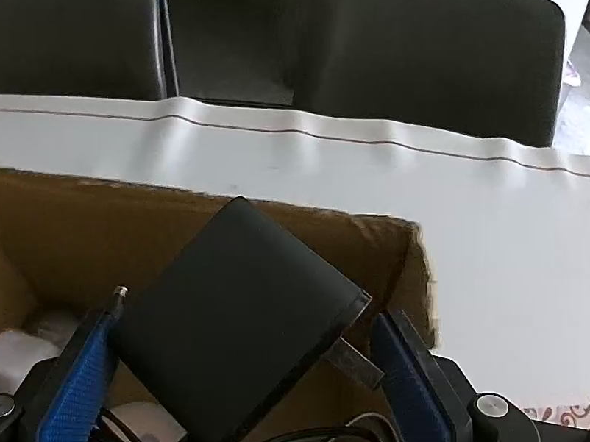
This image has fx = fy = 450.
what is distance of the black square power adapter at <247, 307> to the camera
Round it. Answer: 0.10 meters
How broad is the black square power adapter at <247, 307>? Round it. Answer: 0.05 meters
